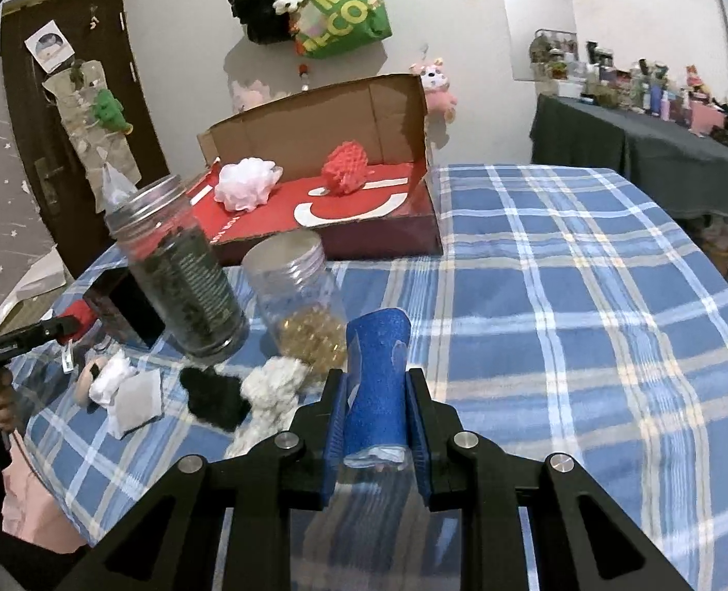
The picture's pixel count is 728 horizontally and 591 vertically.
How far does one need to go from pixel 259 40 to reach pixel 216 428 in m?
1.316

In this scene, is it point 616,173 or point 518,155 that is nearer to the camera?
point 616,173

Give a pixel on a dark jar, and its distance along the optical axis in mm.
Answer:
(182,268), 169 mm

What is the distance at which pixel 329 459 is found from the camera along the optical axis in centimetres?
7.5

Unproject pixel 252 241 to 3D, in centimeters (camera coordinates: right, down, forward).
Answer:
(-9.7, -4.6, 26.1)

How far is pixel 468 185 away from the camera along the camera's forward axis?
351 millimetres

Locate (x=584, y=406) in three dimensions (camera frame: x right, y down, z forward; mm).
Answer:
(111, 56, 125)

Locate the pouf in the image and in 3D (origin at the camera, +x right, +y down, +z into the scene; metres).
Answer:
[247,183], at (-0.161, -0.154, 0.399)

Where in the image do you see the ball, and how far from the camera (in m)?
(345, 168), 0.371 m

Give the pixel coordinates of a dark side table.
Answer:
(660, 150)

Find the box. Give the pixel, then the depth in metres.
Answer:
[376, 227], 0.236 metres

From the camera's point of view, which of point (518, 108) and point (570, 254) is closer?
point (570, 254)

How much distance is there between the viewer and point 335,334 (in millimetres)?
167

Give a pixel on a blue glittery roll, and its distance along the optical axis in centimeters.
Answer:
[378,376], 11.2 centimeters

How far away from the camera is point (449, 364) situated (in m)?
0.170

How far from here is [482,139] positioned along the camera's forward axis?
1.114m

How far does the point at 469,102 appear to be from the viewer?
102.6 centimetres

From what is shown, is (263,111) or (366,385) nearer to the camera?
(366,385)

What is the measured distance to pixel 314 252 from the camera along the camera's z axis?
0.144 meters

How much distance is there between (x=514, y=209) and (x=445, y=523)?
0.284 meters

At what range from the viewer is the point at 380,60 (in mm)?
981

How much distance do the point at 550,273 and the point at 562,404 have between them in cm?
11.2

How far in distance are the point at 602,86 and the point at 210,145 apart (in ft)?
3.866
